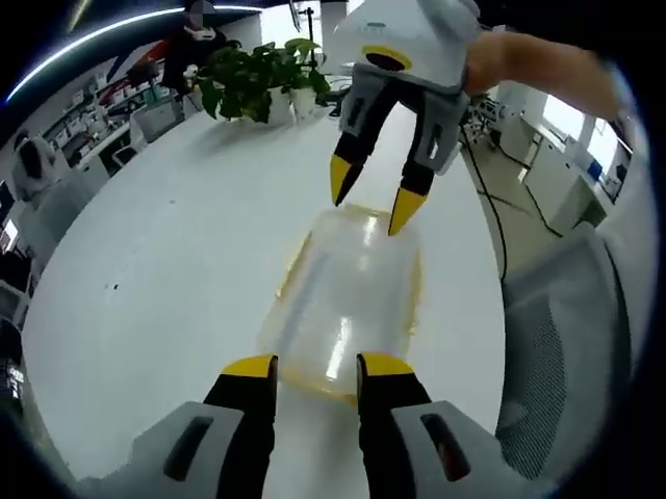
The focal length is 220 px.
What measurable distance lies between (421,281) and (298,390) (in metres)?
0.19

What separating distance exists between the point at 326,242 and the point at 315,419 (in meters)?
0.22

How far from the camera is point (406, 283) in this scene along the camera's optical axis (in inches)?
10.12

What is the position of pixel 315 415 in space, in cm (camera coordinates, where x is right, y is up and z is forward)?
(-1.2, -15.8, 17.0)

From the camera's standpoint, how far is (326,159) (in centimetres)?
43.3

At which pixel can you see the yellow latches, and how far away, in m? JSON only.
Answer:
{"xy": [296, 265], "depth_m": 0.277}

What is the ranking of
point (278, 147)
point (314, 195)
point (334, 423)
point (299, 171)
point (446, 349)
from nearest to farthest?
point (334, 423) < point (446, 349) < point (314, 195) < point (299, 171) < point (278, 147)

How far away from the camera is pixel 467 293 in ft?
0.80

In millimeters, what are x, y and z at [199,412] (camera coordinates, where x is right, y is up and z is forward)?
(-43, -53, 49)

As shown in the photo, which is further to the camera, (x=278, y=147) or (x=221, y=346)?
(x=278, y=147)

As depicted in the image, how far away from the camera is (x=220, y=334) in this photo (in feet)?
0.72

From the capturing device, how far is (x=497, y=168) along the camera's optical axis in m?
2.00

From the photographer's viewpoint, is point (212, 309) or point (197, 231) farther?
point (197, 231)

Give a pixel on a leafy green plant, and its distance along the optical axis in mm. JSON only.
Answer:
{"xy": [255, 77], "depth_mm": 408}

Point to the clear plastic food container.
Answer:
(343, 313)

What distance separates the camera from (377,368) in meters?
0.09

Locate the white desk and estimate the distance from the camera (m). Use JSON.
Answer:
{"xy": [156, 270], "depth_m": 0.275}

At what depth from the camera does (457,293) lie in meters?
0.24

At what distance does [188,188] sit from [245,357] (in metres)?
0.39

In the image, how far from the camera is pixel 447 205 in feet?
1.13

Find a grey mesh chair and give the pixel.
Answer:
[567, 353]

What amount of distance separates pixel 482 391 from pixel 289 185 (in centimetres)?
42.6
